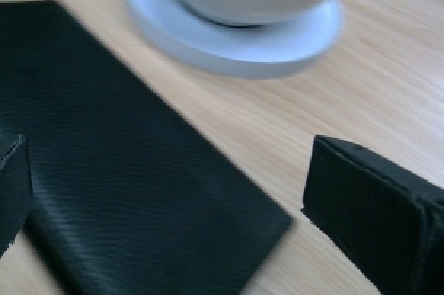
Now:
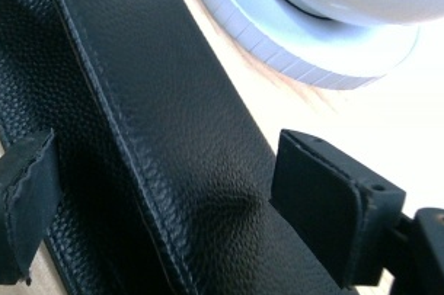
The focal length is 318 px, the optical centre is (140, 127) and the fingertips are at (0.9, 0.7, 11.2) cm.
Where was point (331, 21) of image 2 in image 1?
[257, 26]
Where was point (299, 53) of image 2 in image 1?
[231, 56]
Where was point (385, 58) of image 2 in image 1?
[313, 42]
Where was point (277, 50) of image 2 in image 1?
[214, 59]
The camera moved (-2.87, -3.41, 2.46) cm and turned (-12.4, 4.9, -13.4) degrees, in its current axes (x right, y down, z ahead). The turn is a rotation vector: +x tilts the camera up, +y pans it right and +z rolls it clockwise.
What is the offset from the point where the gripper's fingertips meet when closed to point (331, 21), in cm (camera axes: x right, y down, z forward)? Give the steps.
Same point in image 1: (257, 26)
Lens distortion: small
With the camera's turn undone = (257, 26) rotated by (12.4, -4.9, 13.4) degrees = (265, -21)
Disparity in x = 265 - 331 = -66 px
Pixels from centre = 265 - 140 = 125 px
Depth = (focal length * move right - pixels from centre * move ahead) / disparity = (318 * (-2.87) - 125 * 2.46) / (-66) = (-912.66 - 307.5) / (-66) = -1220.16 / (-66) = 18.5 cm
Right of the camera ≈ 11.2 cm
Down from the camera ≈ -6.3 cm
From the fingertips = (right, down, depth) - fingertips = (11.2, -6.3, 18.5) - (0.9, 0.7, 11.2) = (10.3, -7.0, 7.3) cm
Between the fingers? no
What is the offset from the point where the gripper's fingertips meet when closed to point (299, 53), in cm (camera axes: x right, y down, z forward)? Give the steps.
Same point in image 1: (231, 56)
Lens distortion: small
With the camera's turn undone = (231, 56) rotated by (12.4, -4.9, 13.4) degrees = (230, 4)
Disparity in x = 230 - 299 = -69 px
Pixels from centre = 230 - 140 = 90 px
Depth = (focal length * move right - pixels from centre * move ahead) / disparity = (318 * (-2.87) - 90 * 2.46) / (-69) = (-912.66 - 221.4) / (-69) = -1134.06 / (-69) = 16.4 cm
Right of the camera = (x - centre x) * depth / focal length = (299 - 140) * 16.4 / 318 = 8.2 cm
Down from the camera = (y - centre y) * depth / focal length = (53 - 127) * 16.4 / 318 = -3.8 cm
From the fingertips = (right, down, depth) - fingertips = (8.2, -3.8, 16.4) - (0.9, 0.7, 11.2) = (7.3, -4.5, 5.2) cm
Between the fingers? no
